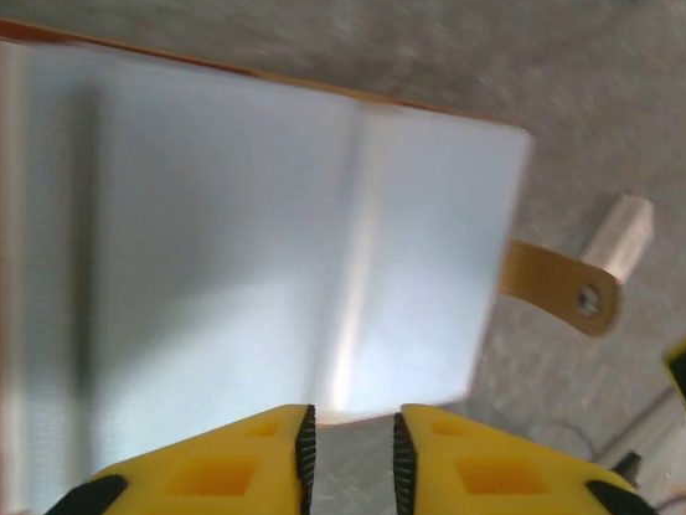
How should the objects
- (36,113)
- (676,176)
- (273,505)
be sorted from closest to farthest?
(273,505)
(36,113)
(676,176)

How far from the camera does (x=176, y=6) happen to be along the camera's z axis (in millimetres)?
98

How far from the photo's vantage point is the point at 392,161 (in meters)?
0.129

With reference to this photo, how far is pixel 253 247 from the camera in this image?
0.109m

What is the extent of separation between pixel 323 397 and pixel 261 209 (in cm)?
6.4

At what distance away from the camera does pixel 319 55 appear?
12.3 centimetres

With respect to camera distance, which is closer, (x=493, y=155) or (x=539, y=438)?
(x=493, y=155)

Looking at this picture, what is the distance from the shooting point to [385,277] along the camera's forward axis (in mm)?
140

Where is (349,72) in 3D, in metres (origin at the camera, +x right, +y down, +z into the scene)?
(0.002, -0.050, 0.131)

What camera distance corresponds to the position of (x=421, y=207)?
13.9cm

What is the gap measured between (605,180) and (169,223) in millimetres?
244

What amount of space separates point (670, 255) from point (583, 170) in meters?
0.205

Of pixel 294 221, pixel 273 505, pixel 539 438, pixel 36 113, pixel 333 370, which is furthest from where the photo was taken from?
pixel 539 438

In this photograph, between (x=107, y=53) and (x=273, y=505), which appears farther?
(x=107, y=53)

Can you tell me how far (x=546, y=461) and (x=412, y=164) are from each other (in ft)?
0.279

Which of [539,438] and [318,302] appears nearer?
[318,302]

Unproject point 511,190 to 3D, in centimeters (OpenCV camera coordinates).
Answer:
(5.7, -2.2, 16.2)

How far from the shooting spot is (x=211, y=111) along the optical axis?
9.4cm

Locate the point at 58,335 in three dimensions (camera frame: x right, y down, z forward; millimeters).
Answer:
(-56, 15, 96)

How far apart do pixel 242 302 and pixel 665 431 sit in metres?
0.651

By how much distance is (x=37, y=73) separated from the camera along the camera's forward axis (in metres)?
0.082

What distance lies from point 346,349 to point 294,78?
2.95 inches

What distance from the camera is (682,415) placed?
2.005 ft
